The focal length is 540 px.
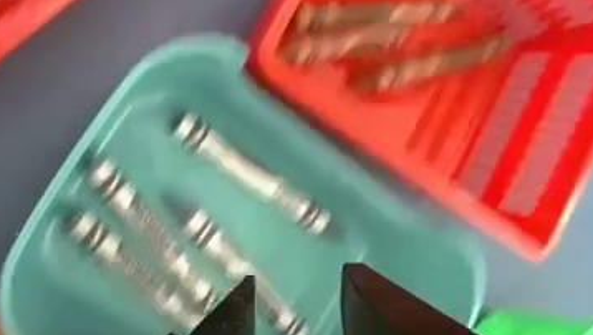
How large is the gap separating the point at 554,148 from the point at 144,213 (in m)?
0.176

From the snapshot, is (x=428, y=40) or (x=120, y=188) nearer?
(x=120, y=188)

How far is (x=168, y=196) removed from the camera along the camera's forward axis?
0.200 m

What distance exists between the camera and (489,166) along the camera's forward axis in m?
0.261

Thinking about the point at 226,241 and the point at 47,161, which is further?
the point at 226,241

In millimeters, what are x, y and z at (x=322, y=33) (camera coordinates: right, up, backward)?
(9, 53, -220)

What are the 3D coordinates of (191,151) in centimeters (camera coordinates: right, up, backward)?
(-4.1, 0.6, -20.3)

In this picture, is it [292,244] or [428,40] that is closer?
[292,244]

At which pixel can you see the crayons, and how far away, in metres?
(196, 229), 0.202 metres

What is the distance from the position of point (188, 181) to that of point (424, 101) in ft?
0.391

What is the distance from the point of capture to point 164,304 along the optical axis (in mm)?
199

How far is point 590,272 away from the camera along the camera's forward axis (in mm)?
345

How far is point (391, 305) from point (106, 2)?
5.93 inches

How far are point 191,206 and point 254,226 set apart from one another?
0.099 feet

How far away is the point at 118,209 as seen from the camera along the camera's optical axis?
0.613 feet

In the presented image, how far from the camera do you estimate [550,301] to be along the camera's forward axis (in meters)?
0.329

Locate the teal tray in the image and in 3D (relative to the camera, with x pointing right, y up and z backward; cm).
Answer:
(396, 249), at (4.1, -3.5, -23.1)

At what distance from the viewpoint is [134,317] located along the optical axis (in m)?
0.196

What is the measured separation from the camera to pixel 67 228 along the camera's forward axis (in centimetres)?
17.9
